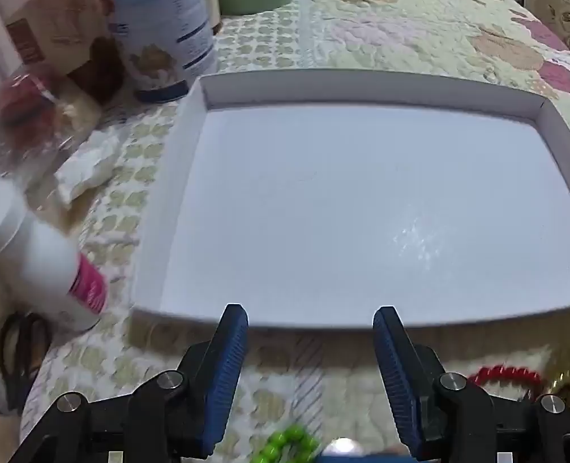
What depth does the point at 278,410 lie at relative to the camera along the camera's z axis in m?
0.174

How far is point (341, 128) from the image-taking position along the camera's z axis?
27.6 centimetres

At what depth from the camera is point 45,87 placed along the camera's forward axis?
0.235 meters

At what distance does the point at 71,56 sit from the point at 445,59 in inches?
15.99

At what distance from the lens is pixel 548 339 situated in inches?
6.91

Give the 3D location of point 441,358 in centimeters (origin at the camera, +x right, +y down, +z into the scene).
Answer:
(9.1, 7.5, 18.1)

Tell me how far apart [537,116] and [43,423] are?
0.411 meters

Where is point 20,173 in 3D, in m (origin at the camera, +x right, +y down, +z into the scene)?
(-0.229, -0.050, 0.235)

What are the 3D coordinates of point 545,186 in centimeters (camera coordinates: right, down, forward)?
(22.1, -4.0, 23.6)

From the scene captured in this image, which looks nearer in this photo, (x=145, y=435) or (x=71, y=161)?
(x=145, y=435)

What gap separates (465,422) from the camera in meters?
0.060

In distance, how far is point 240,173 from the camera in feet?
0.844

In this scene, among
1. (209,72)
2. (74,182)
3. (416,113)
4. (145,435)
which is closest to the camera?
(145,435)

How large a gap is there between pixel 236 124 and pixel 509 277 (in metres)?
0.245

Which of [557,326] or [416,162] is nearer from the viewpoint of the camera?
[557,326]

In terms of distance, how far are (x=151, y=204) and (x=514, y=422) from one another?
0.695 ft

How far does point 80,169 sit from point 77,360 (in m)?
0.144

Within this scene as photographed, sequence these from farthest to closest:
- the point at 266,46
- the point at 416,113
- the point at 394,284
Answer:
1. the point at 266,46
2. the point at 416,113
3. the point at 394,284

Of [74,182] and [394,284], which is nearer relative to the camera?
[394,284]

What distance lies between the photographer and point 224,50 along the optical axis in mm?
360

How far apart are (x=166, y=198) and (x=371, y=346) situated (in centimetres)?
16.2

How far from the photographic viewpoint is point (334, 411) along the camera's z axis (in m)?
0.172

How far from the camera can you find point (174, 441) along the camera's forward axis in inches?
2.56
